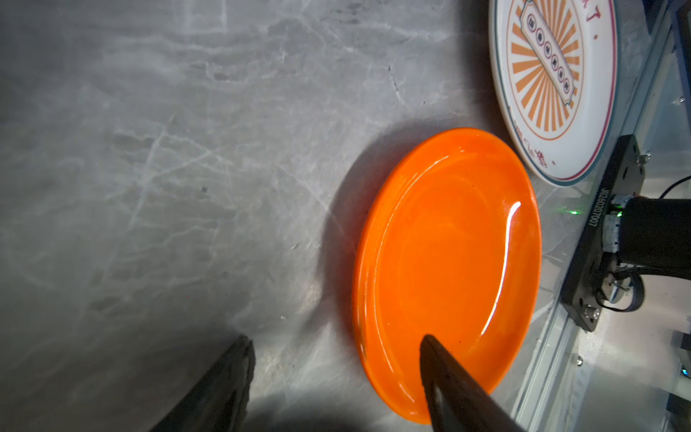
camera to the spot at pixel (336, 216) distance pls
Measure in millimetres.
116 millimetres

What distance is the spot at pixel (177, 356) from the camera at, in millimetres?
90 millimetres

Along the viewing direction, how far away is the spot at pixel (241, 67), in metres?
0.094 metres

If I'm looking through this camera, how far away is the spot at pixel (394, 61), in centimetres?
12.6 centimetres

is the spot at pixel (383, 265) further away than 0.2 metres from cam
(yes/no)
no

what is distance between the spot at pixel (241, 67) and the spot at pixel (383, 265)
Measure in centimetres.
10.3 centimetres

